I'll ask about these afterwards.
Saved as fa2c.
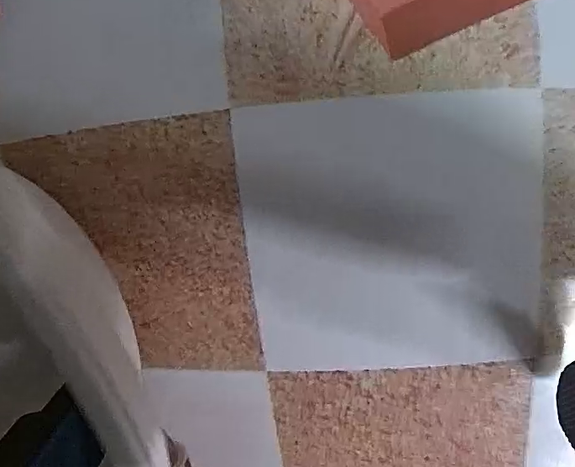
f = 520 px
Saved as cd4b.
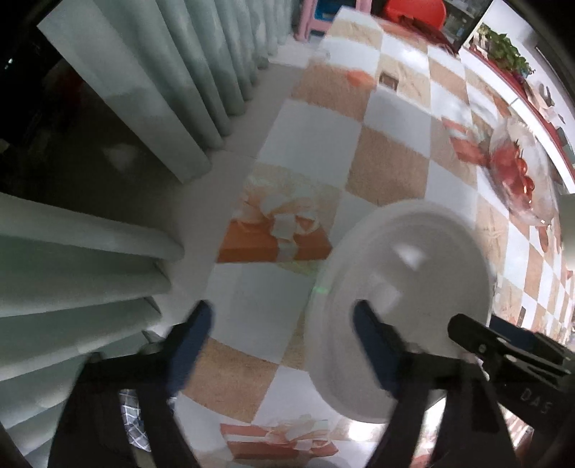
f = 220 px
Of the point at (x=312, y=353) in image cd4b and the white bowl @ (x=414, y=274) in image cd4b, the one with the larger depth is the white bowl @ (x=414, y=274) in image cd4b.
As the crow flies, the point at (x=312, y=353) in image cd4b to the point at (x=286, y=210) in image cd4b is 10.1 centimetres.
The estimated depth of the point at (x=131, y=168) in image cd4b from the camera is 60.0 centimetres.
